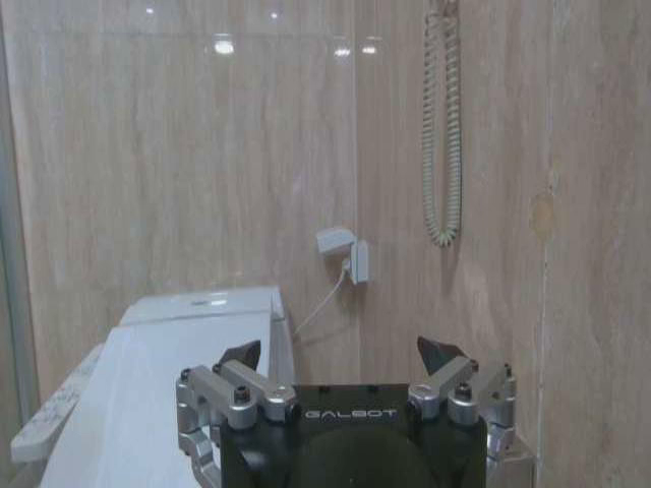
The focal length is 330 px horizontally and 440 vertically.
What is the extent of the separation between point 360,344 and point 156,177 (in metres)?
0.752

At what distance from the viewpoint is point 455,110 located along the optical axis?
19.76 inches

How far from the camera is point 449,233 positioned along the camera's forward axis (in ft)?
1.730

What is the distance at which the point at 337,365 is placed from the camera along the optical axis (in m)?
1.061

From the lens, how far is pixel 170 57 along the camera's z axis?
1006 millimetres

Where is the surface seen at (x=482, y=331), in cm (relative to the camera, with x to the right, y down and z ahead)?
(21.5, 8.6, 45.5)

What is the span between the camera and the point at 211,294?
87.3cm

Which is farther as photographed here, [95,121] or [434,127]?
[95,121]

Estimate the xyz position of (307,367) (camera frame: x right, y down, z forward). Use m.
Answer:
(-0.066, 0.284, 1.052)

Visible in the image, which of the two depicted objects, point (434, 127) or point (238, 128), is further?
point (238, 128)

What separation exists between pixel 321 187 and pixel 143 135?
559mm

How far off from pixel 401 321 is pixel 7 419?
44.66 inches

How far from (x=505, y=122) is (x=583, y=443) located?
0.264 metres

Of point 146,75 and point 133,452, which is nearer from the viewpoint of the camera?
point 133,452

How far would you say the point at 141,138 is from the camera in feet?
3.286

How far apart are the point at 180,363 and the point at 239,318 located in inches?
5.51

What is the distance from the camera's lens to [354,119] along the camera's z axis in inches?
41.83

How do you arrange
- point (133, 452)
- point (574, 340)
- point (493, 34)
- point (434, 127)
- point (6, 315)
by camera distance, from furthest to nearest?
point (6, 315) → point (434, 127) → point (133, 452) → point (493, 34) → point (574, 340)

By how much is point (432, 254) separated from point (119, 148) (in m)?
0.945

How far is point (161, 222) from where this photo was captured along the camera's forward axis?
101.1 cm

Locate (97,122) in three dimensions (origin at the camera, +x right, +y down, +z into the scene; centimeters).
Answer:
(-69.8, -28.7, 98.3)

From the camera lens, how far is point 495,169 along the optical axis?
413mm

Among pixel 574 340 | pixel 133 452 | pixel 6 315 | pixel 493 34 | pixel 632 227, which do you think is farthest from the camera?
pixel 6 315
